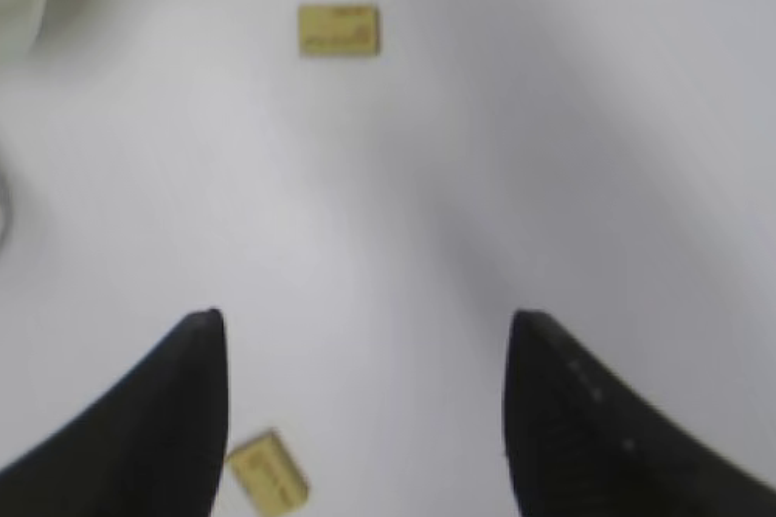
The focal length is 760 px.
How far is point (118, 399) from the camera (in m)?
0.09
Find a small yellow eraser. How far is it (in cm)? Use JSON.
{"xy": [275, 485], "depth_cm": 32.1}
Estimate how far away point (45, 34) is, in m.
0.33
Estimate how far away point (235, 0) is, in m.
0.32
